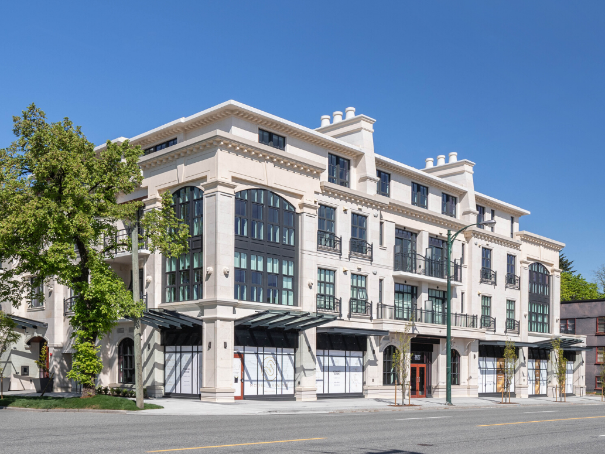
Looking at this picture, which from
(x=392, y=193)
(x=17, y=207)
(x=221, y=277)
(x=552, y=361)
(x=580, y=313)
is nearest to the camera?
(x=17, y=207)

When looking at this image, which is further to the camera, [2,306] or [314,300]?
[2,306]

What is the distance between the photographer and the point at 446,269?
48.3m

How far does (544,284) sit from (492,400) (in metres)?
17.7

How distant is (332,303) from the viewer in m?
38.9

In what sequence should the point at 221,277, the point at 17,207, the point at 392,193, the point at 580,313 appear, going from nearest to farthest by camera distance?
the point at 17,207 < the point at 221,277 < the point at 392,193 < the point at 580,313

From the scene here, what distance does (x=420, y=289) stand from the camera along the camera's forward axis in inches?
1799

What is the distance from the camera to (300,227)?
37.1 m

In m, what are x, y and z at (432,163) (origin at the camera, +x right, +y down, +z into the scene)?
(9.89, -4.82, 55.80)

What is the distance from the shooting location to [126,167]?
1108 inches

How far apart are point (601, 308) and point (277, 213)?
44.4 meters

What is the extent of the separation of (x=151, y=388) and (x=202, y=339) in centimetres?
419

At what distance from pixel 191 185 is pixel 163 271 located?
4573mm

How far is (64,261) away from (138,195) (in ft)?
38.4

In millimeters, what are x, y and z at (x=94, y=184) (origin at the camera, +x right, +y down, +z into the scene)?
(-7901, -1603, 27192)

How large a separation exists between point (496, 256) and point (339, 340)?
18.6 m

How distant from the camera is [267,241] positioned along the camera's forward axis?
116 ft

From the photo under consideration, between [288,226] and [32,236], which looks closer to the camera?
[32,236]

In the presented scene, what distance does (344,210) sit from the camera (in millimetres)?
40004

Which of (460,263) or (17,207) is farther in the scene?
(460,263)

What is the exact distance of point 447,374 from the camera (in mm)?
36933

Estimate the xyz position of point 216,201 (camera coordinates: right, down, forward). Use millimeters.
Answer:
(-3912, -1152, 32973)

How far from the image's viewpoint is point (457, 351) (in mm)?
47675
